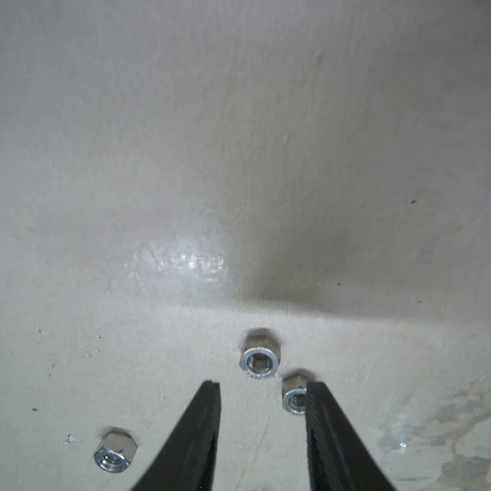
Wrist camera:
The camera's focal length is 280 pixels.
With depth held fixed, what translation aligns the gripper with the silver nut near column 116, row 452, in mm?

left 83 / down 79

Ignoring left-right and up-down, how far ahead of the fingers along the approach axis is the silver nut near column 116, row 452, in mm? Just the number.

26

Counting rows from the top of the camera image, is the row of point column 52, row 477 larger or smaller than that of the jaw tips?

larger

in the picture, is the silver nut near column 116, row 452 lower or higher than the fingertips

lower

